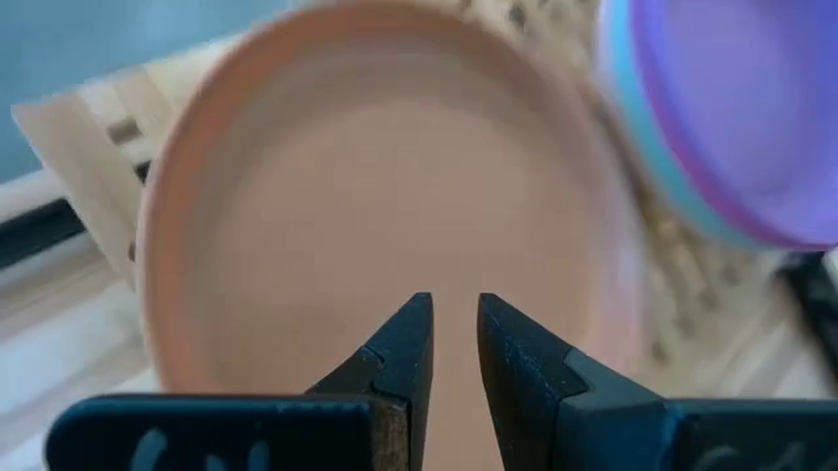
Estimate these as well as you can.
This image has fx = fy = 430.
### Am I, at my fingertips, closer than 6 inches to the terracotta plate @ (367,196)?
Yes

